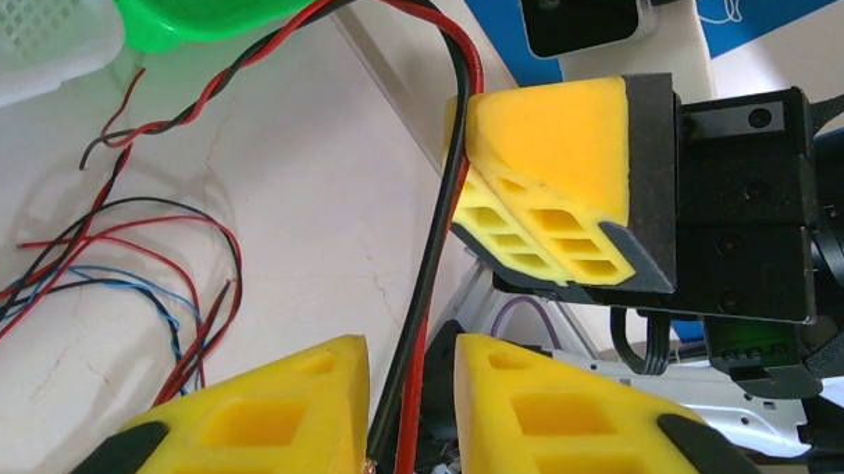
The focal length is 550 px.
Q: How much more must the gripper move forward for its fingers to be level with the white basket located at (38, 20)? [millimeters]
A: 314 mm from the fingertips.
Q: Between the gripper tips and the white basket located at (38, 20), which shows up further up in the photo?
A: In the photo, the white basket located at (38, 20) appears further up.
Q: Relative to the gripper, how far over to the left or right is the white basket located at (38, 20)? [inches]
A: Maybe 10.2 in to the left.
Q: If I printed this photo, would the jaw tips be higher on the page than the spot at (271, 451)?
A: Yes.
